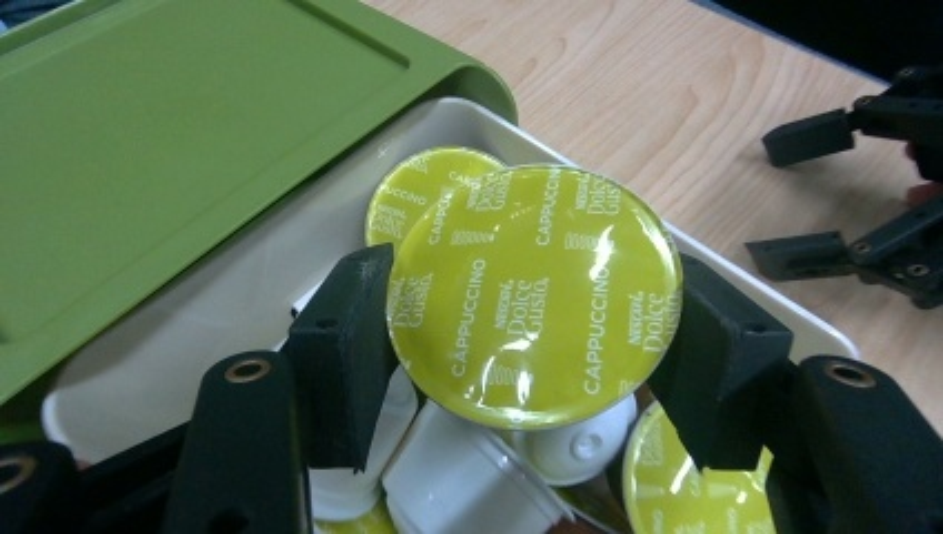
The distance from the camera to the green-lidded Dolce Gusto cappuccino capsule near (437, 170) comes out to 14.9 centimeters.
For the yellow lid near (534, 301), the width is 5.2 centimeters.
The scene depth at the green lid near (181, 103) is 13.8 centimeters.
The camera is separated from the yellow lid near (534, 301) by 8.4 centimeters.
